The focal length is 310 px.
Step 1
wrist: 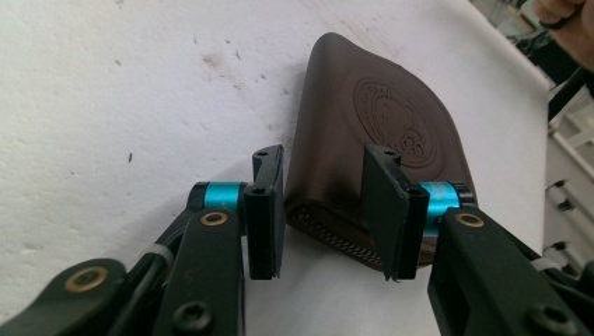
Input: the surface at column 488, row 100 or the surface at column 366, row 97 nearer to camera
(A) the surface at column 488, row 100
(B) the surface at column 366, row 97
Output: B
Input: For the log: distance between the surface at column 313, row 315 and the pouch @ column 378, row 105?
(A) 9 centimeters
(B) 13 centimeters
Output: A
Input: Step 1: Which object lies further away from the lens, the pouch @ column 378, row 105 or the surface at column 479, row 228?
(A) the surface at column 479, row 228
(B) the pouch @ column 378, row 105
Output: B
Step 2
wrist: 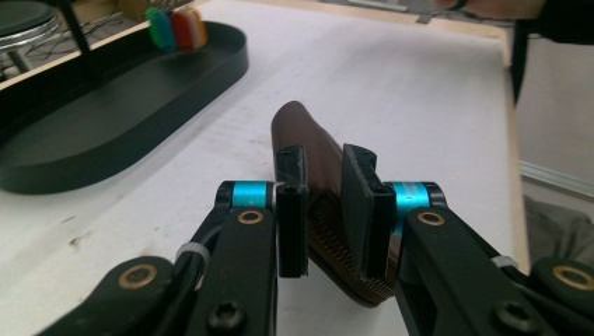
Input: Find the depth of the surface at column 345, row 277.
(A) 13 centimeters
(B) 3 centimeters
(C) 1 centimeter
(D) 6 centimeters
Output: A
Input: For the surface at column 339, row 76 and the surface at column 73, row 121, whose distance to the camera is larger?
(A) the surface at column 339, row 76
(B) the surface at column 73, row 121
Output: A
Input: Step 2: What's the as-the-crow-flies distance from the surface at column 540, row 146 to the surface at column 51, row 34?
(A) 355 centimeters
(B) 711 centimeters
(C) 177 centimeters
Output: C
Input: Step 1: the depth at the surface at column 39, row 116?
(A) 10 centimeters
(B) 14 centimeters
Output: A
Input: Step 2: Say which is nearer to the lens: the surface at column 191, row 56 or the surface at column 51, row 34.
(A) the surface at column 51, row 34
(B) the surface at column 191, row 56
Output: B
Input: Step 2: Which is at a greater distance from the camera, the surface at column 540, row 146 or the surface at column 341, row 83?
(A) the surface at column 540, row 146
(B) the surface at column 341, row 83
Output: A
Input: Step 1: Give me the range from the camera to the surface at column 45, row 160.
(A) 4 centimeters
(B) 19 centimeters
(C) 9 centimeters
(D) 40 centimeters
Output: C
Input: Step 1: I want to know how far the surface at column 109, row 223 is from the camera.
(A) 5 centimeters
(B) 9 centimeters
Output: B
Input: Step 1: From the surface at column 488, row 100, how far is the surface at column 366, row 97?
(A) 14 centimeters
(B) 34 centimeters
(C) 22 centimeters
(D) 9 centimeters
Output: C
